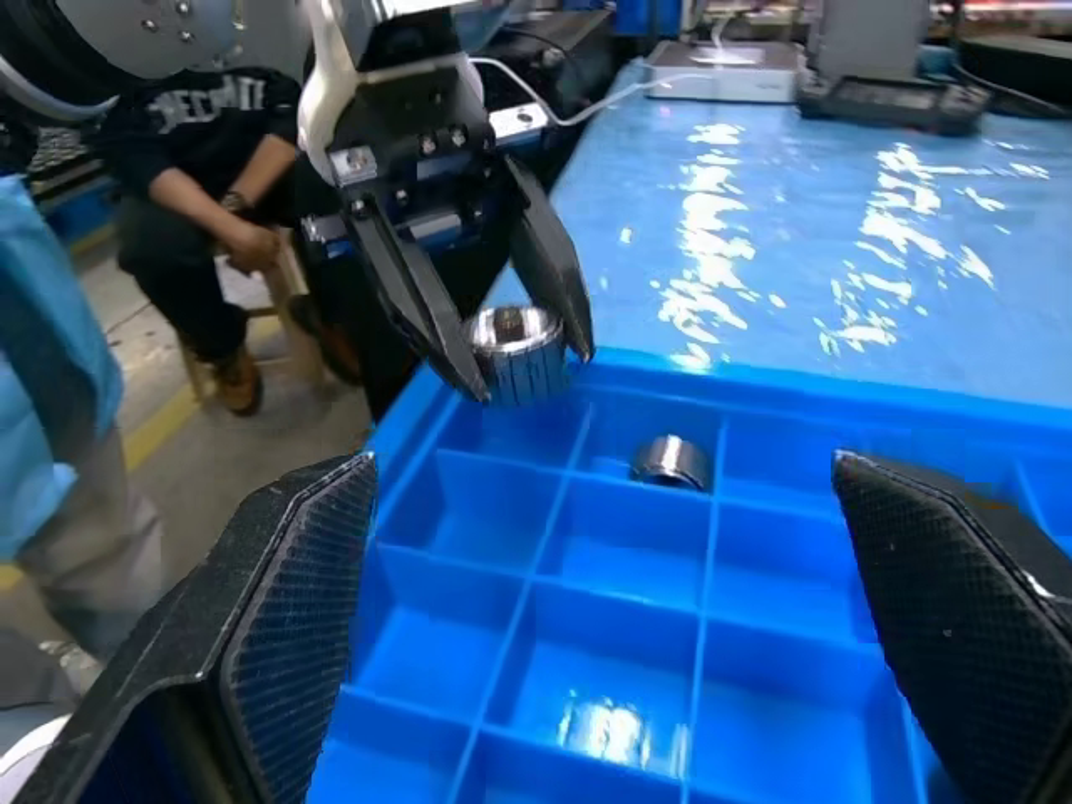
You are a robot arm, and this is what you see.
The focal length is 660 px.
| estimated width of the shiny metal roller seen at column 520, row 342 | 28 mm |
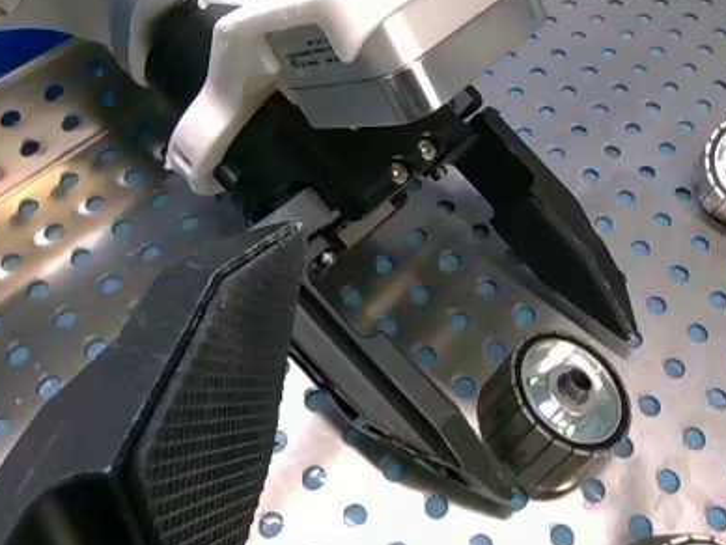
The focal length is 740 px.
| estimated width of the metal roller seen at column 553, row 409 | 37 mm |
